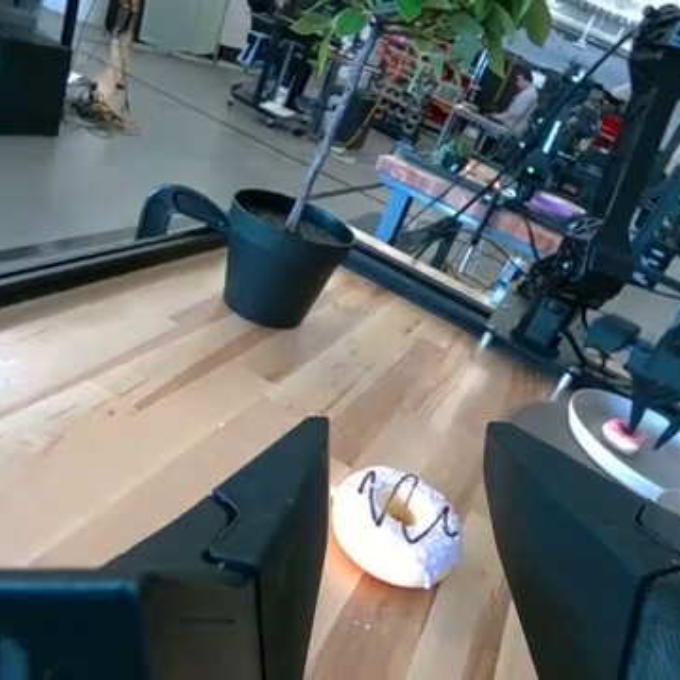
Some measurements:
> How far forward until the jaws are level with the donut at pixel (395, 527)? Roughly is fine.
22 cm
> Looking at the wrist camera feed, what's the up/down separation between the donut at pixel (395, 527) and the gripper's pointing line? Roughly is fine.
Down by 18 cm
